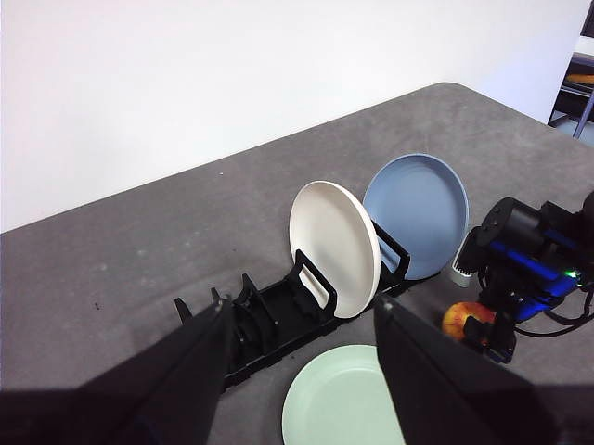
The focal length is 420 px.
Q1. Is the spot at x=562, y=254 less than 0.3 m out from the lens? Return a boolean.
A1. false

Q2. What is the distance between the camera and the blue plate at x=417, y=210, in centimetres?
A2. That's 67 cm.

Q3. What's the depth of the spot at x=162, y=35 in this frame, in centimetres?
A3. Approximately 75 cm.

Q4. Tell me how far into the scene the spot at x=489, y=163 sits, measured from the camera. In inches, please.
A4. Maybe 36 in.

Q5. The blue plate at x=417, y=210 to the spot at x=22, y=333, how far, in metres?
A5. It comes to 0.64 m.

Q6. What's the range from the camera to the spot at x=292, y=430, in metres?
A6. Maybe 0.52 m.

